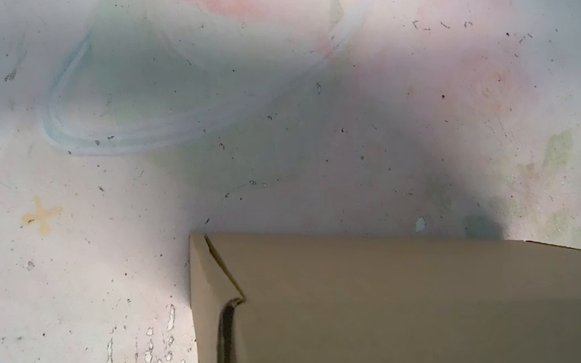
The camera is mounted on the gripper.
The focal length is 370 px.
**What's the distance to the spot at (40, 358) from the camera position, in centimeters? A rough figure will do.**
roughly 22 centimeters

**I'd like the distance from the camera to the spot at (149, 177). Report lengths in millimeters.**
roughly 253 millimeters

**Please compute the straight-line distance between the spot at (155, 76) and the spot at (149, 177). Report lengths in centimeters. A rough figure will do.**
roughly 7 centimeters

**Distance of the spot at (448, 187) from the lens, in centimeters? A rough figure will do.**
roughly 34 centimeters

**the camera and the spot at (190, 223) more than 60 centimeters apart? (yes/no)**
no

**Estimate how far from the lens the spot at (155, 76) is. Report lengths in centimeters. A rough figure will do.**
roughly 26 centimeters

